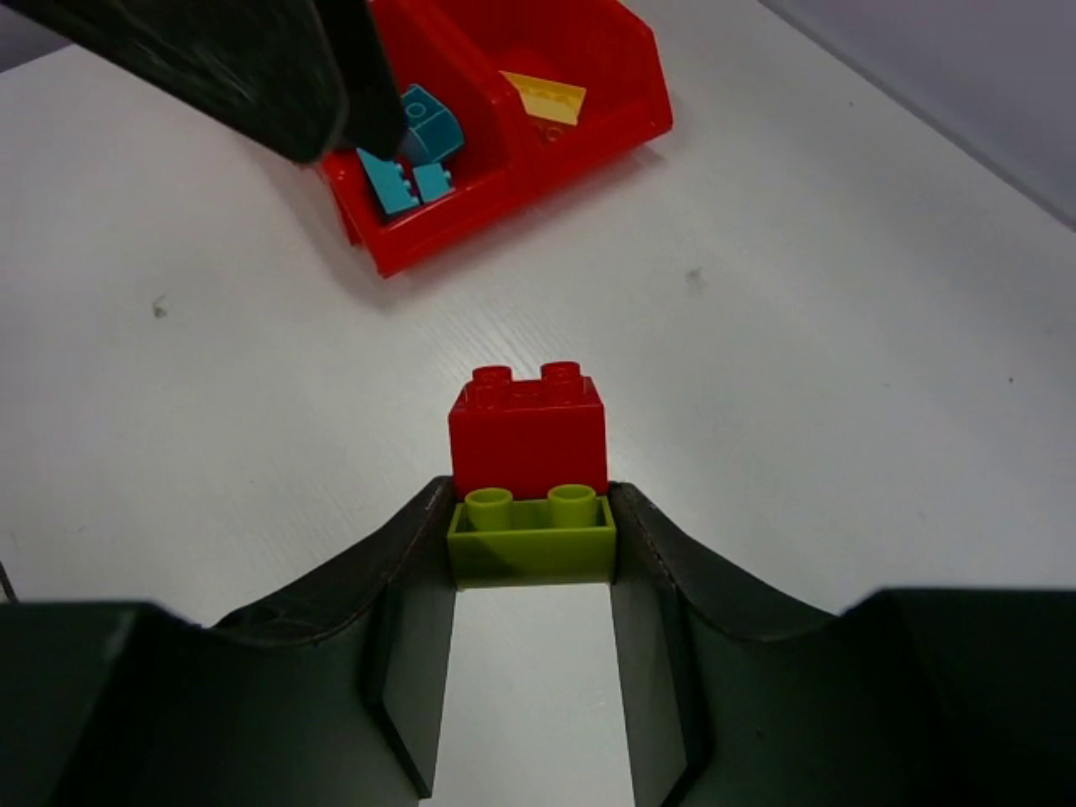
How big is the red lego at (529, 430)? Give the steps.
Real size ~ 3.1 cm
Edges: (451, 436), (604, 426)
Size in pixels = sqrt((604 - 451)**2 + (436 - 426)**2) = 153 px
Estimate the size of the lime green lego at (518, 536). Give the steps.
Real size ~ 3.0 cm
Edges: (448, 539), (614, 532)
Size in pixels = sqrt((614 - 448)**2 + (539 - 532)**2) = 166 px
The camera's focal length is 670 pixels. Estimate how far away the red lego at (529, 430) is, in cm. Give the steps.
Distance = focal length * real size / size in pixels = 670 * 3.1 / 153 = 13.6 cm
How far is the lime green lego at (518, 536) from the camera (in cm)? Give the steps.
Distance = focal length * real size / size in pixels = 670 * 3.0 / 166 = 12.1 cm
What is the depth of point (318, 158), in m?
0.100
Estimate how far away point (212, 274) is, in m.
0.442
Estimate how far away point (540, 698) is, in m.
0.335
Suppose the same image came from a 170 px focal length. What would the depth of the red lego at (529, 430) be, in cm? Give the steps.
Distance = focal length * real size / size in pixels = 170 * 3.1 / 153 = 3.4 cm
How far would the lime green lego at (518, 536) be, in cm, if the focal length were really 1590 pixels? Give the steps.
Distance = focal length * real size / size in pixels = 1590 * 3.0 / 166 = 28.7 cm
